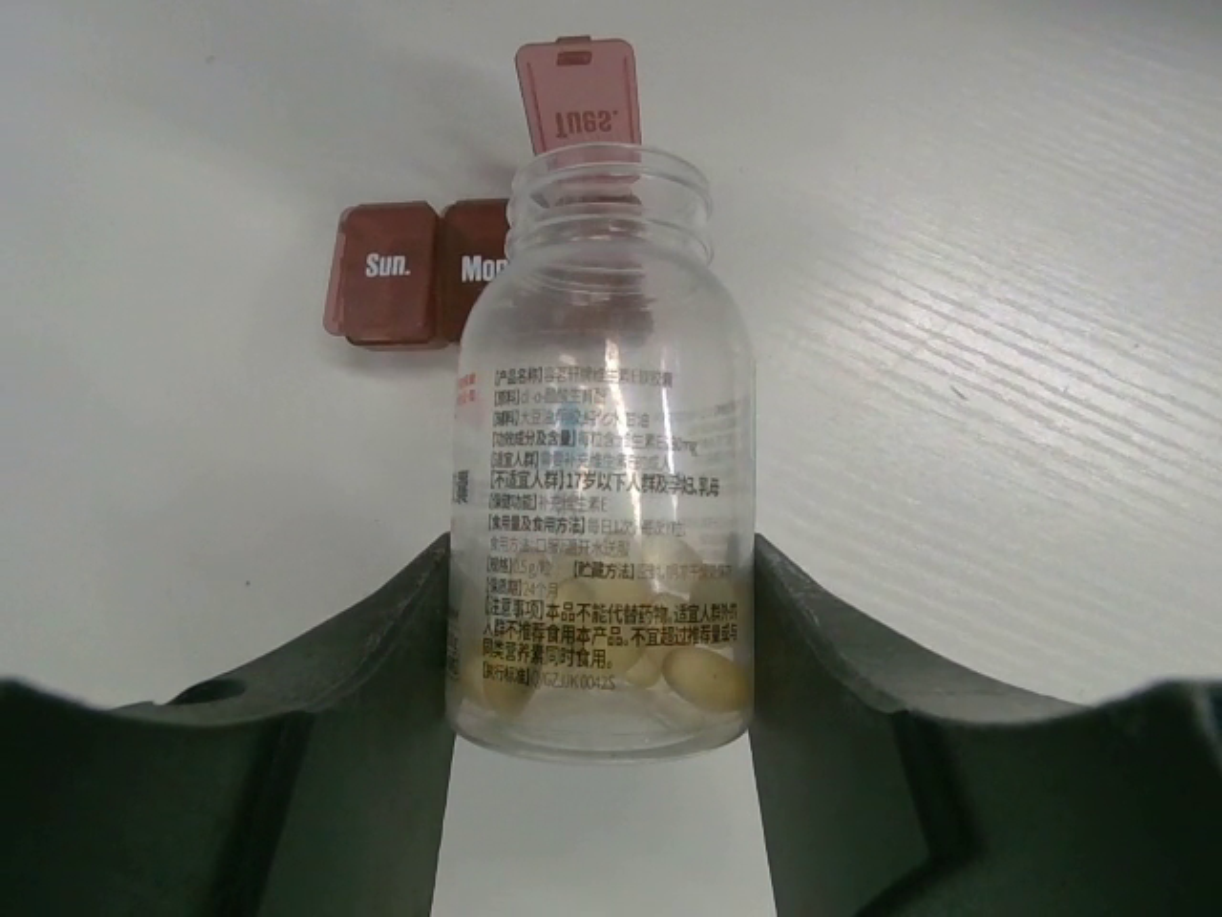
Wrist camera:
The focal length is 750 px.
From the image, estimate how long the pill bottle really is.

0.093 m

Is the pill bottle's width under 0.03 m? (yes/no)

no

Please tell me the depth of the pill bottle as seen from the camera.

0.105 m

